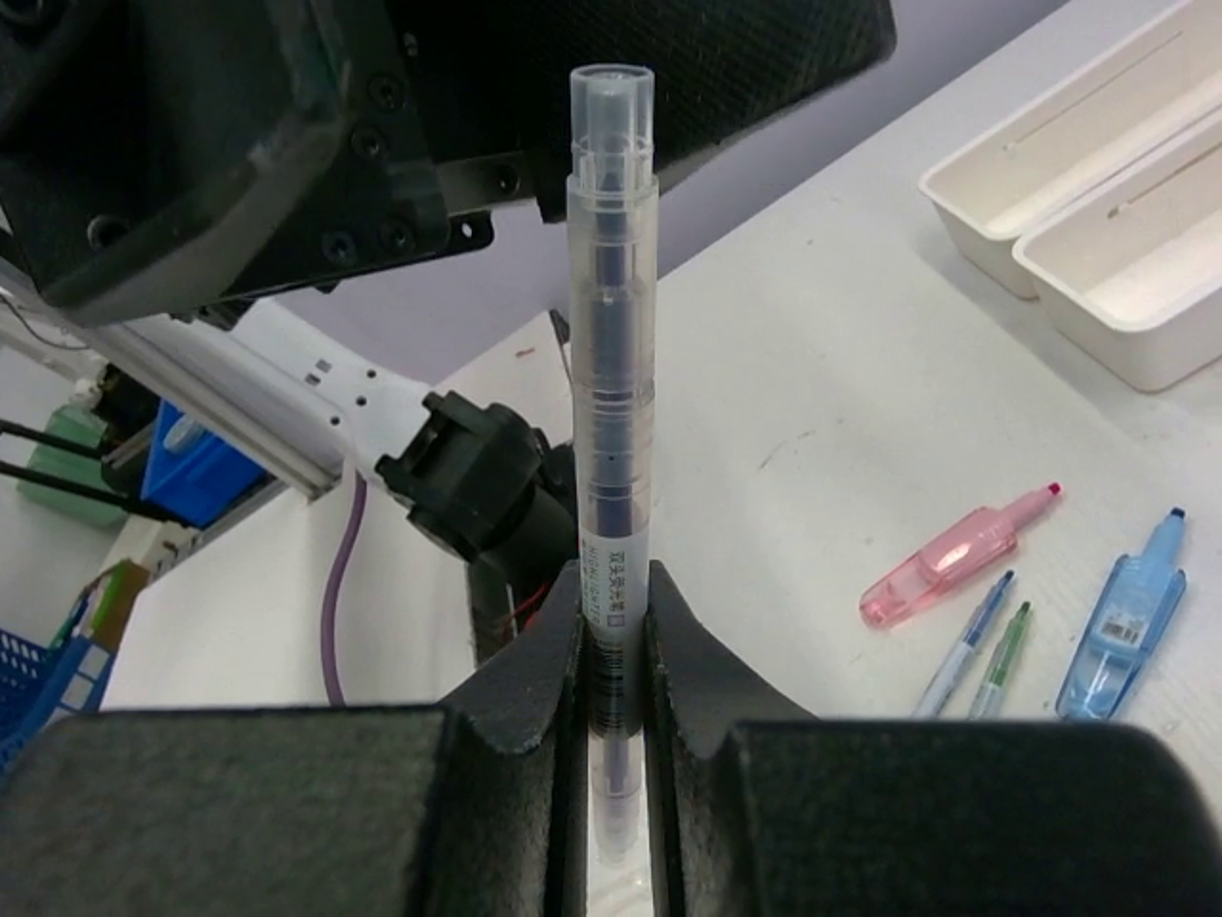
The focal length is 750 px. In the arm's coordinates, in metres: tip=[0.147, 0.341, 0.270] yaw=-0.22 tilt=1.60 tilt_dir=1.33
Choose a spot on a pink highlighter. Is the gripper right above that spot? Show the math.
Pink highlighter: at (982, 535)
Spot straight below the gripper: (944, 862)
Error right in the image ≈ 0.060 m
Error up in the image ≈ 0.139 m
Image right, in the arm's axes = (cos(yaw), sin(yaw)) = (cos(-0.22), sin(-0.22)) = (0.976, -0.218)
Image up, in the arm's axes = (-sin(yaw), cos(yaw)) = (0.218, 0.976)
Move = error right · image right + error up · image up = 0.060 · (0.976, -0.218) + 0.139 · (0.218, 0.976) = (0.089, 0.123) m
Target = tip + move = (0.147, 0.341) + (0.089, 0.123) = (0.236, 0.464) m
Length of the move = √(0.089² + 0.123²) = 0.152 m
Lined up (within 0.02 m)? 0.152 ≥ 0.02, so no
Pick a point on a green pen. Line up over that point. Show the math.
Green pen: at (990, 696)
Spot straight below the gripper: (944, 862)
Error right in the image ≈ 0.038 m
Error up in the image ≈ 0.062 m
Image right, in the arm's axes = (cos(yaw), sin(yaw)) = (cos(-0.22), sin(-0.22)) = (0.976, -0.218)
Image up, in the arm's axes = (-sin(yaw), cos(yaw)) = (0.218, 0.976)
Move = error right · image right + error up · image up = 0.038 · (0.976, -0.218) + 0.062 · (0.218, 0.976) = (0.051, 0.052) m
Target = tip + move = (0.147, 0.341) + (0.051, 0.052) = (0.198, 0.393) m
Length of the move = √(0.051² + 0.052²) = 0.073 m
Lined up to begin with (within 0.02 m)? 0.073 ≥ 0.02, so no
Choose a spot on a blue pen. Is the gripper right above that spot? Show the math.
Blue pen: at (1142, 591)
Spot straight below the gripper: (944, 862)
Error right in the image ≈ 0.112 m
Error up in the image ≈ 0.089 m
Image right, in the arm's axes = (cos(yaw), sin(yaw)) = (cos(-0.22), sin(-0.22)) = (0.976, -0.218)
Image up, in the arm's axes = (-sin(yaw), cos(yaw)) = (0.218, 0.976)
Move = error right · image right + error up · image up = 0.112 · (0.976, -0.218) + 0.089 · (0.218, 0.976) = (0.129, 0.062) m
Target = tip + move = (0.147, 0.341) + (0.129, 0.062) = (0.276, 0.403) m
Length of the move = √(0.129² + 0.062²) = 0.143 m
Lined up (within 0.02 m)? 0.143 ≥ 0.02, so no
